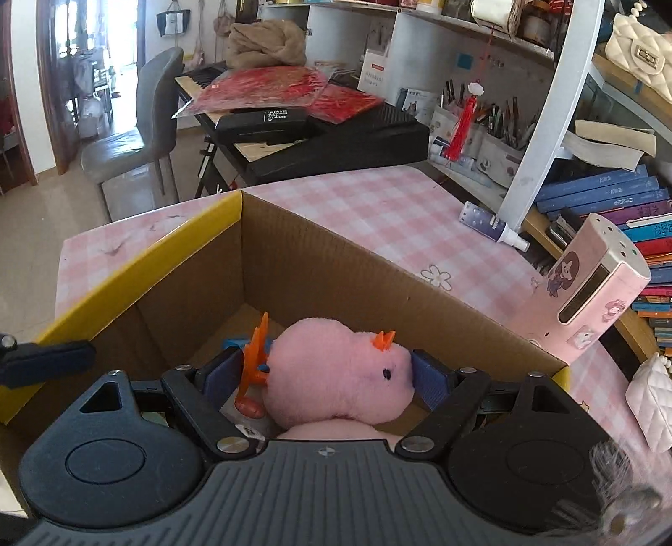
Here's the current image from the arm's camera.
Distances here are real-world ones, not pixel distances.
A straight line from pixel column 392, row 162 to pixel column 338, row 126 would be 11.8cm long.
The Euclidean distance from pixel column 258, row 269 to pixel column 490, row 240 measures 35.0cm.
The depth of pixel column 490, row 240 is 41.7cm.
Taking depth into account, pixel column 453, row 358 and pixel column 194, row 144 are 241.8cm apart.
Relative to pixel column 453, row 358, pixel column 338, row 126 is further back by 33.3cm.
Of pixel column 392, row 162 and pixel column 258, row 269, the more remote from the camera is pixel column 392, row 162.
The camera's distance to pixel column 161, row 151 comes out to 116.7cm.
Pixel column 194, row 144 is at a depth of 206.7cm.
